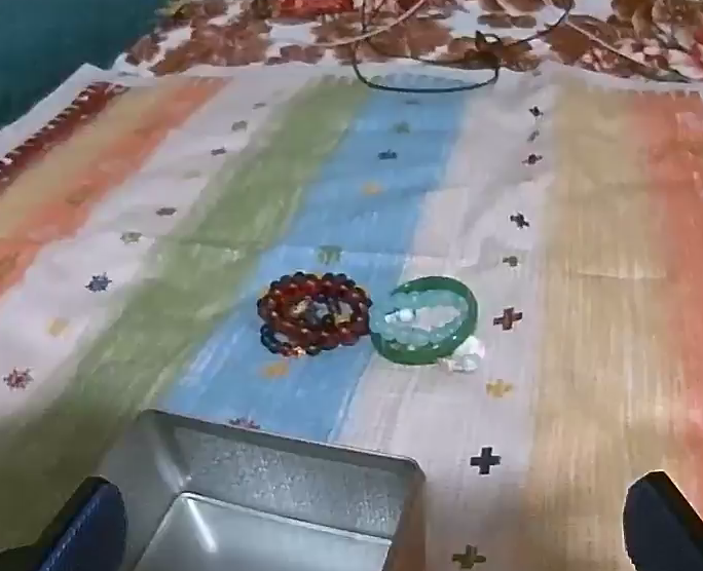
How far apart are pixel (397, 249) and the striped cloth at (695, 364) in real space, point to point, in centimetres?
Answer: Somewhere around 23.8 centimetres.
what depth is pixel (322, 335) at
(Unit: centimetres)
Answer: Around 42.3 centimetres.
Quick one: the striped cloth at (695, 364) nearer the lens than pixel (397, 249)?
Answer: Yes
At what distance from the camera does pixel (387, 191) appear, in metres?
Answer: Roughly 0.567 metres from the viewpoint.
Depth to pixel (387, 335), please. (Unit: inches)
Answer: Its depth is about 16.0 inches.
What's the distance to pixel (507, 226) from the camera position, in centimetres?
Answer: It's 49.3 centimetres away.
